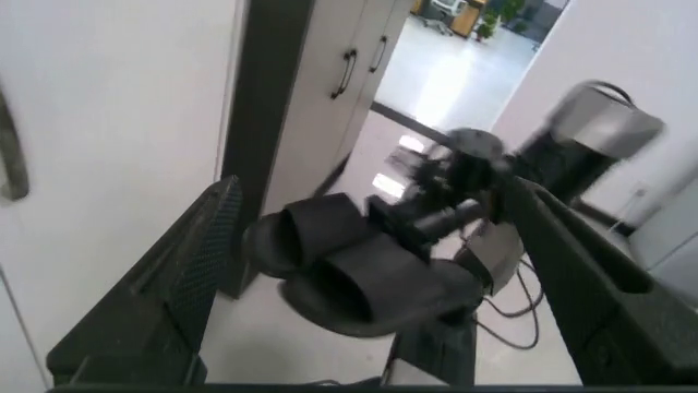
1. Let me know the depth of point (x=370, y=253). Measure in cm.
About 34.3 centimetres.
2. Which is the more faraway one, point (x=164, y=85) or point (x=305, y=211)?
Point (x=305, y=211).
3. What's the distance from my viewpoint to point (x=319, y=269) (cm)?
About 33.6 centimetres.
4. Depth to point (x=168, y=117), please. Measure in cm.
About 33.2 centimetres.
